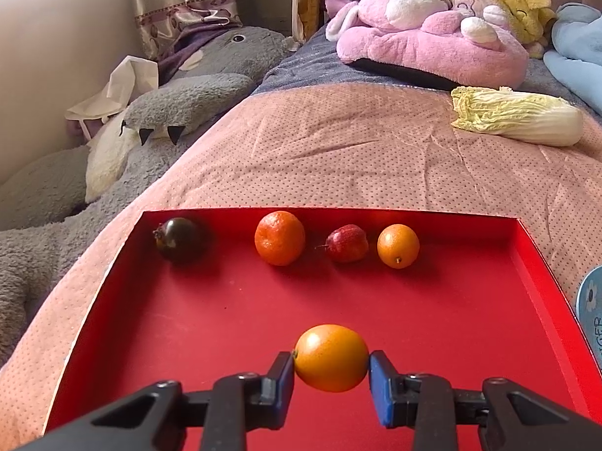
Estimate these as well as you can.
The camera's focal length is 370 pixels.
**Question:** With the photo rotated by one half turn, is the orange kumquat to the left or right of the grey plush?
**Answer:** Left

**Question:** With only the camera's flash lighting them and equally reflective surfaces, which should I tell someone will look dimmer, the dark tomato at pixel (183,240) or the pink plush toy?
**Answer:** The pink plush toy

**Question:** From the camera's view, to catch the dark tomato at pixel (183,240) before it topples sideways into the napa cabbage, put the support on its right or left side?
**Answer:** Right

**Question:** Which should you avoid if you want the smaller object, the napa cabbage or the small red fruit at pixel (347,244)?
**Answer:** The napa cabbage

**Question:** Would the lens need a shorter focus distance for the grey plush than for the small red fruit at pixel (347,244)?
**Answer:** No

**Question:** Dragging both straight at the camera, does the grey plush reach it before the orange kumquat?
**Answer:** No

